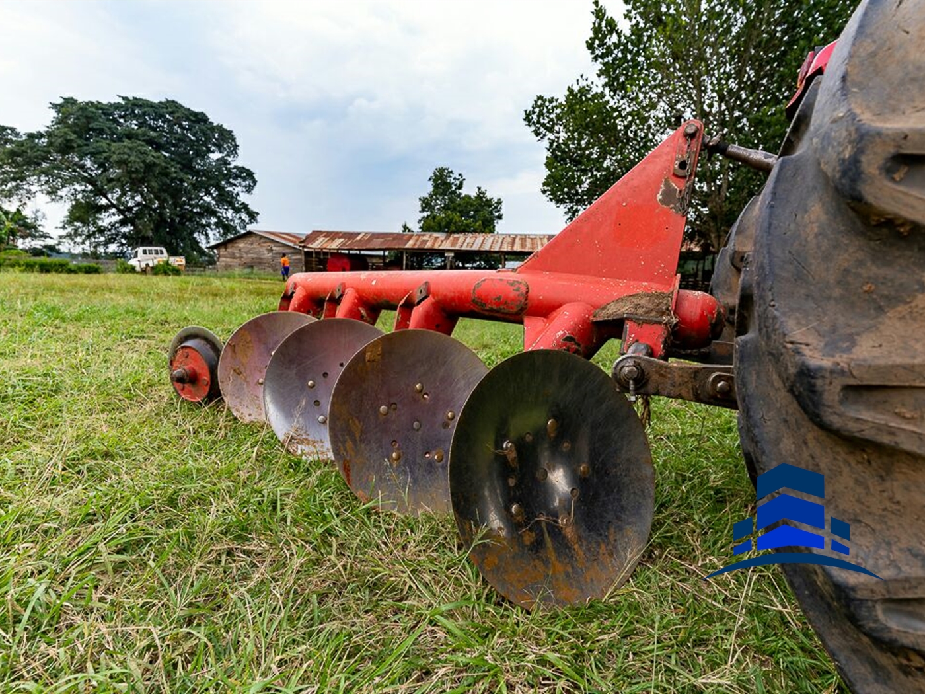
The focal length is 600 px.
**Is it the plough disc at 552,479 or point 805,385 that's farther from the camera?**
Looking at the plough disc at 552,479 and point 805,385, the one further back is the plough disc at 552,479.

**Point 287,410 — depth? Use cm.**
Point 287,410 is at a depth of 197.2 cm.

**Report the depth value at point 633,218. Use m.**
The estimated depth of point 633,218 from the camera is 1.698 m.

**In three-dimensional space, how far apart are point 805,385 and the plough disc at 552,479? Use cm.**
A straight line from point 805,385 to the plough disc at 552,479 would be 62.6 cm long.

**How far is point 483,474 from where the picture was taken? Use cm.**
The range from the camera to point 483,474 is 154.6 cm.

